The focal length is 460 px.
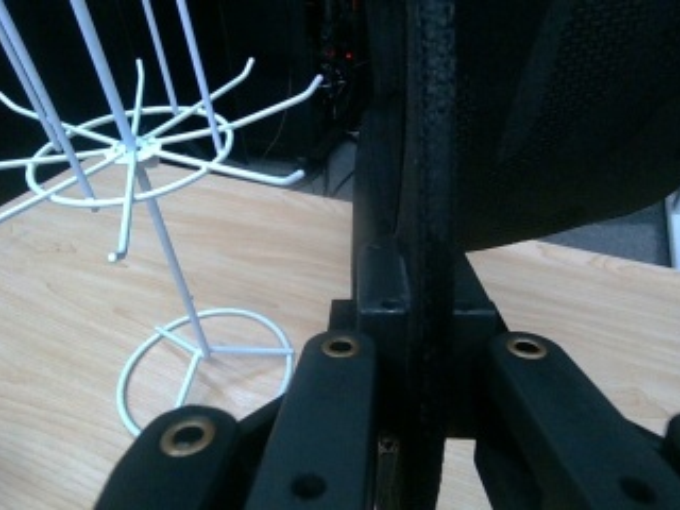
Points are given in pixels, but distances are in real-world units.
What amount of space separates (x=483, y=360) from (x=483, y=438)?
0.01 meters

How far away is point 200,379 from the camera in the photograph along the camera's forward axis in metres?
0.37

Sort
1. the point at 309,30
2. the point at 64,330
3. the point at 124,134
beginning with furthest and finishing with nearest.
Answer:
the point at 309,30 → the point at 64,330 → the point at 124,134

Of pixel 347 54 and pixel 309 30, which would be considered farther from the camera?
pixel 347 54

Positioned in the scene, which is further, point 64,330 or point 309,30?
point 309,30

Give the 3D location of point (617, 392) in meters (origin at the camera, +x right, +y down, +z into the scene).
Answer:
(0.218, 0.108, 0.351)

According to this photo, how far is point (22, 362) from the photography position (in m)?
0.39

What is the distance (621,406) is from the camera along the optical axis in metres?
0.34

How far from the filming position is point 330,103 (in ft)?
6.04

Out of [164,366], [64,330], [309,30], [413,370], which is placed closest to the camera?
[413,370]

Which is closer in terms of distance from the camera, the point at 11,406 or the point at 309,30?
the point at 11,406

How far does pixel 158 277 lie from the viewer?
0.47 meters

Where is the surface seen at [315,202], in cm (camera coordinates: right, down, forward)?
(-2.9, -6.4, 57.1)

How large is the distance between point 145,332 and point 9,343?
0.12 m

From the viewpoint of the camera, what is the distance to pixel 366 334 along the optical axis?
0.08 metres

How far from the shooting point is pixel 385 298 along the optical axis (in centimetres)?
8.2

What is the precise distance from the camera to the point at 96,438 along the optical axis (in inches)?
13.33

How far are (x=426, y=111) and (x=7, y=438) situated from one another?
0.40 m

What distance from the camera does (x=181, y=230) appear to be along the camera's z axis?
534mm

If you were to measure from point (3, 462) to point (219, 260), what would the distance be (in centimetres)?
23.9

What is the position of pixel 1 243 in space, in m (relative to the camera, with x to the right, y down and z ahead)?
(-0.374, -0.013, 0.525)

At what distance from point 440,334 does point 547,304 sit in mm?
402

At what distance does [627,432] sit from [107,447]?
361 mm
